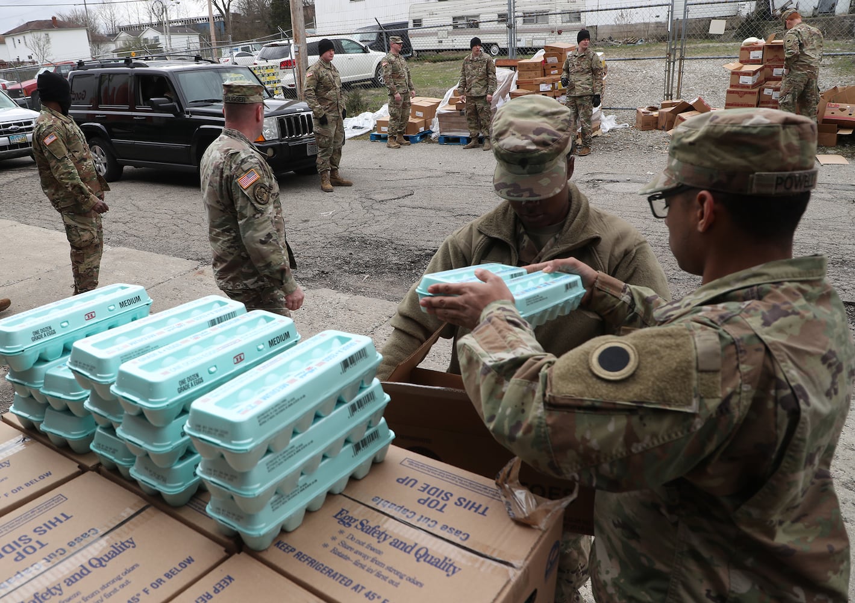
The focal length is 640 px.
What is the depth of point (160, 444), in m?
1.60
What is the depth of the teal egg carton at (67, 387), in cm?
186.0
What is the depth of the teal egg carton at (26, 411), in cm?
203.3
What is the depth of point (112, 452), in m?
1.78
